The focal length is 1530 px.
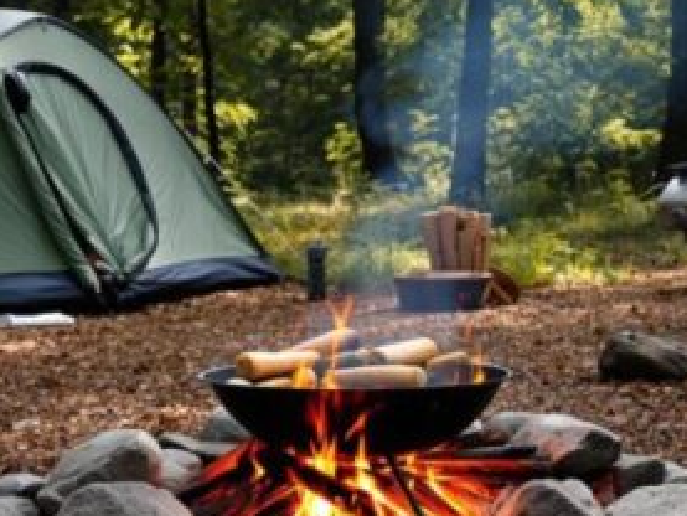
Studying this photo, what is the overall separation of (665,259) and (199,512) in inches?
340

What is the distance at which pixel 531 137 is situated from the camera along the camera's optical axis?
92.7 ft

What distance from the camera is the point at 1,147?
993 centimetres

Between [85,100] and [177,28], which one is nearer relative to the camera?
[85,100]

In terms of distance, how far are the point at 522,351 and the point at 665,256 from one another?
4910mm

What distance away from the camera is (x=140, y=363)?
7.78 meters

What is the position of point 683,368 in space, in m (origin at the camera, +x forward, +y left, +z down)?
(6.80, -1.50, 0.49)

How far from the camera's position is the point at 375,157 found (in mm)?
18903

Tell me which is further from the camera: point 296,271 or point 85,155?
point 296,271

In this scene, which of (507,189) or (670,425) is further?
(507,189)

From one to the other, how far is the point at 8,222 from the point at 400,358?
5701 millimetres

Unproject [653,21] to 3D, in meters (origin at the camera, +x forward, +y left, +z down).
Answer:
(28.55, -5.79, -4.43)

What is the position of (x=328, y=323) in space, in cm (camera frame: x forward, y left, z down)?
(927, 9, 40)

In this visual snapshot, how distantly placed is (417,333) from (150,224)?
2882 mm

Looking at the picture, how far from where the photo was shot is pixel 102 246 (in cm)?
1017

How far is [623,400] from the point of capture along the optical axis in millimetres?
6404

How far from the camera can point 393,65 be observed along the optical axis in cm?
2568

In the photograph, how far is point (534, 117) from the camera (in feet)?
92.7

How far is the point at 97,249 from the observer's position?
1011cm

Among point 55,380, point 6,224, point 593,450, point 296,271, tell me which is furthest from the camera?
point 296,271

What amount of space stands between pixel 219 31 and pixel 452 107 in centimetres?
574

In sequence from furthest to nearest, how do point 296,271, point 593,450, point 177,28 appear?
point 177,28
point 296,271
point 593,450

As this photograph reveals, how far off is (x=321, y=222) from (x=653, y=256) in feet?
14.8
